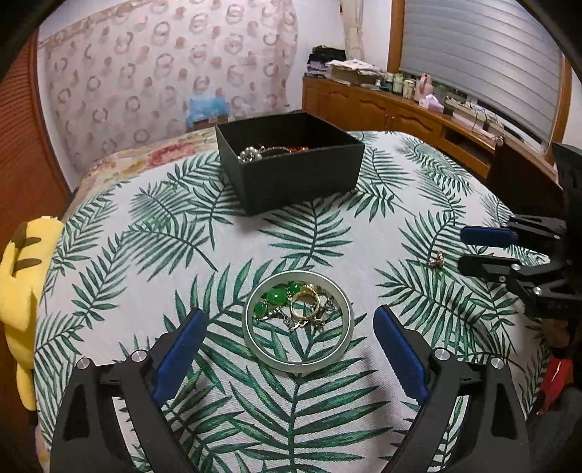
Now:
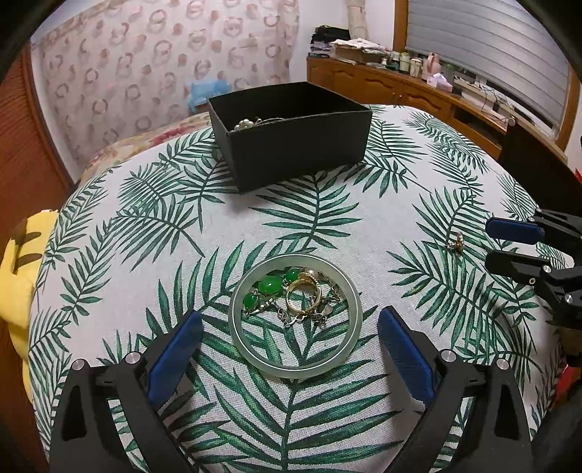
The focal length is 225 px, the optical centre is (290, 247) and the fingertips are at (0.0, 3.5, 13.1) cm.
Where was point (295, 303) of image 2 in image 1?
[298, 311]
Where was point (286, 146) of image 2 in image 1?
[290, 177]
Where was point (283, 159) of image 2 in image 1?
[286, 187]
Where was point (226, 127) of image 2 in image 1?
[238, 156]
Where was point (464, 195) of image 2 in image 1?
[447, 217]
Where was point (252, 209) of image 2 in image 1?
[258, 230]
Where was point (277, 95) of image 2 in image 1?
[281, 126]
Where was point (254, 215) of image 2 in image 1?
[260, 237]
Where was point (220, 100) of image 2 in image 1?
[230, 128]
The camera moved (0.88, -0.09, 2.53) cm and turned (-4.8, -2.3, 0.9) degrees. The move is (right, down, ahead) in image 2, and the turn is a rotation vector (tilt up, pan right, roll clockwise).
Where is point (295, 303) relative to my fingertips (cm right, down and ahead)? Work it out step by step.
Same point in image 1: (298, 311)
Lens distortion: small
Corrected for the turn = (298, 311) rotated by (4.8, 2.3, -0.9) degrees = (308, 291)
Parallax in x = 308 − 295 = 13 px
Pixels from centre = 308 − 290 = 18 px
Depth = (focal length × move right − pixels from centre × move ahead) ÷ parallax = (225 × 0.88 − 18 × 2.53) ÷ 13 = (198 − 45.54) ÷ 13 = 152.46 ÷ 13 = 11.7 cm
Right of the camera = (x − centre x) × depth ÷ focal length = (295 − 290) × 11.7 ÷ 225 = 0.3 cm
Down from the camera = (y − centre y) × depth ÷ focal length = (303 − 247) × 11.7 ÷ 225 = 2.9 cm
From the fingertips = (right, down, depth) − fingertips = (0.3, 2.9, 11.7) − (0.0, 3.5, 13.1) = (0.3, -0.6, -1.4) cm
Is that point where the fingertips would close? yes
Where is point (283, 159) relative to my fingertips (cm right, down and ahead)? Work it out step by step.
Same point in image 1: (286, 187)
Lens distortion: small
Corrected for the turn = (286, 187) rotated by (4.8, 2.3, -0.9) degrees = (294, 166)
Parallax in x = 294 − 283 = 11 px
Pixels from centre = 294 − 290 = 4 px
Depth = (focal length × move right − pixels from centre × move ahead) ÷ parallax = (225 × 0.88 − 4 × 2.53) ÷ 11 = (198 − 10.12) ÷ 11 = 187.88 ÷ 11 = 17.1 cm
Right of the camera ≈ -0.6 cm
Down from the camera ≈ -7.1 cm
From the fingertips = (right, down, depth) − fingertips = (-0.6, -7.1, 17.1) − (0.0, 3.5, 13.1) = (-0.6, -10.6, 4.0) cm
Is that point where the fingertips would close? no
